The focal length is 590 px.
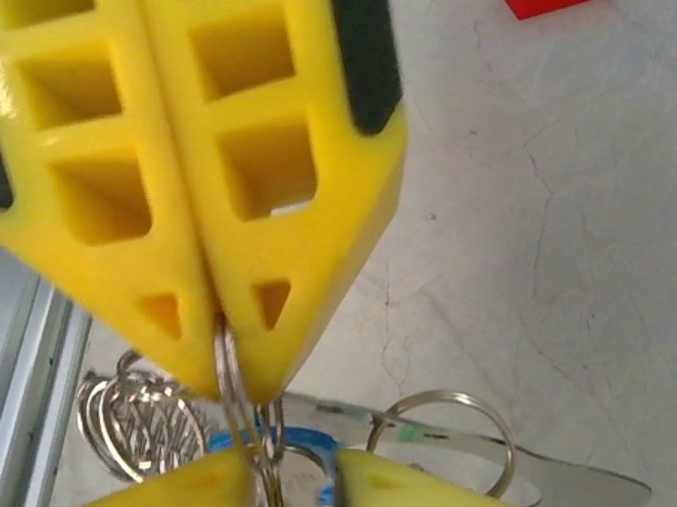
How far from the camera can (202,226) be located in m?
0.065

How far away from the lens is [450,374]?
263 millimetres

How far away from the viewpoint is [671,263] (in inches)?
11.13

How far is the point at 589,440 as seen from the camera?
24.5cm

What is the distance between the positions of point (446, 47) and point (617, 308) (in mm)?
188

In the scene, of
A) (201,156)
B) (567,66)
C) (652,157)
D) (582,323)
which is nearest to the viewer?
(201,156)

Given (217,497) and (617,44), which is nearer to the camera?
(217,497)

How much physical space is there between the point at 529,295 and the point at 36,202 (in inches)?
9.83

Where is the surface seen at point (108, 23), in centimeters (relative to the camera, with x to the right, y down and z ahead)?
(-2.4, -2.4, 5.9)

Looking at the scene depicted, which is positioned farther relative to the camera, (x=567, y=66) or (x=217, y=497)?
(x=567, y=66)

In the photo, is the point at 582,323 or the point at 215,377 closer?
the point at 215,377

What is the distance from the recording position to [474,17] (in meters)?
0.380

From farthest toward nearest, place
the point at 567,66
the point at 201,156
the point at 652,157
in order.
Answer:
the point at 567,66 → the point at 652,157 → the point at 201,156

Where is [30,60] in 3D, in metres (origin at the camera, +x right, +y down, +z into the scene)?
(-0.033, -0.021, 0.061)

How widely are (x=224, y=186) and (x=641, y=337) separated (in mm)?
252

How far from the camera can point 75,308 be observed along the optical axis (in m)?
0.297

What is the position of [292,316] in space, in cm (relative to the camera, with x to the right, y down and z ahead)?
(-0.6, 0.7, 6.8)

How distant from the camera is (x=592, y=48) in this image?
1.171ft

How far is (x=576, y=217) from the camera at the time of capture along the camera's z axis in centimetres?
29.9

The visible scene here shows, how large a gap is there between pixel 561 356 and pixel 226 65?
0.236 m

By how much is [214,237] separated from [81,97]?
0.075ft

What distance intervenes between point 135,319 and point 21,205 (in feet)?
0.060

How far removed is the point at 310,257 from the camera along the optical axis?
0.217ft
